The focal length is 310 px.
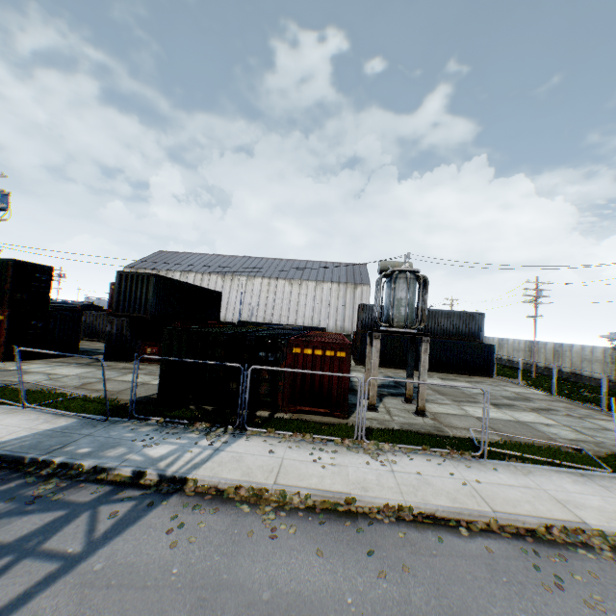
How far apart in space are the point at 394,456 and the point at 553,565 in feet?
13.2

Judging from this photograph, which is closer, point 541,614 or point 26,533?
point 541,614

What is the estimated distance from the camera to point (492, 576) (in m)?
5.11

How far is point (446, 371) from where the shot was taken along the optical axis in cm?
2803

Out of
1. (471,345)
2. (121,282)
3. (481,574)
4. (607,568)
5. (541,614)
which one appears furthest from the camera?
(471,345)

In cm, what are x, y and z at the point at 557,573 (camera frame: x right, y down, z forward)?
(429, 456, 529)

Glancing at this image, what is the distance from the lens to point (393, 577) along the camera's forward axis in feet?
16.2

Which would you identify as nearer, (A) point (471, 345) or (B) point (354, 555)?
(B) point (354, 555)

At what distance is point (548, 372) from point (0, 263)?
47336 millimetres

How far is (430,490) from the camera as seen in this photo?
731 centimetres

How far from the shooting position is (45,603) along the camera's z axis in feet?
13.2

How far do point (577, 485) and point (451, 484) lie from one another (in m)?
3.60

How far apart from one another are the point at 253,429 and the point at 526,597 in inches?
285

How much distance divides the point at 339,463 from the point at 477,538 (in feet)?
11.1

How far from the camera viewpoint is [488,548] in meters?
5.77

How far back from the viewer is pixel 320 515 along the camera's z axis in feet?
20.8

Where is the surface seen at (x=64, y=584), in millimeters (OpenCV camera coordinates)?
(-3429, 3889, 4328)

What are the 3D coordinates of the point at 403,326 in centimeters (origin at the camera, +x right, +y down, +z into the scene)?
(425, 83, 1368)

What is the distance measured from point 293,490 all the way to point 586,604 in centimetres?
509

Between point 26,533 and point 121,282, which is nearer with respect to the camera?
point 26,533

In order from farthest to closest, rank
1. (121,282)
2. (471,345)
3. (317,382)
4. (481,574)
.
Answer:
1. (471,345)
2. (121,282)
3. (317,382)
4. (481,574)

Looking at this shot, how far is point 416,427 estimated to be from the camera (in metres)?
11.9

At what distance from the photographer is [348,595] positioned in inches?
178
